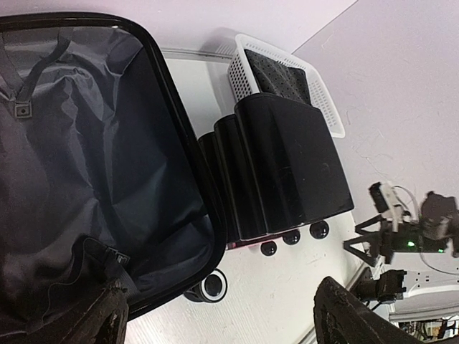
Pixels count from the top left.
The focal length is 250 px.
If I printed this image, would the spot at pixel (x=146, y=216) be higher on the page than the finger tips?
Yes.

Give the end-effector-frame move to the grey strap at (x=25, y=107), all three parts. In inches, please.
For the tool tip to get to the grey strap at (x=25, y=107), move it 11.5 inches to the left, 2.0 inches up and 8.8 inches forward.

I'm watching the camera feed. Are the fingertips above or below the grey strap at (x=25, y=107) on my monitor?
In the shot, the fingertips are below the grey strap at (x=25, y=107).

